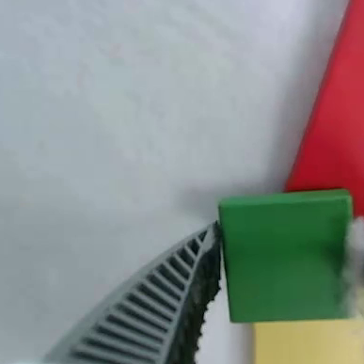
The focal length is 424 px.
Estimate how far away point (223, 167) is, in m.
0.127
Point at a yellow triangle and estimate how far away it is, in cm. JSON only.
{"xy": [306, 358], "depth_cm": 14.3}
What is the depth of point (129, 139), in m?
0.127
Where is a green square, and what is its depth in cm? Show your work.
Position in the image: (285, 256)
Edge pixels: (285, 193), (290, 320)
Size in pixels = √((290 - 285)² + (320 - 193)²) = 127 px
Actual size ≈ 3.9 cm
Distance from the camera = focal length × actual size / size in pixels = 424 × 3.9 / 127 = 13.0 cm
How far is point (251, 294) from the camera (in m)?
0.124
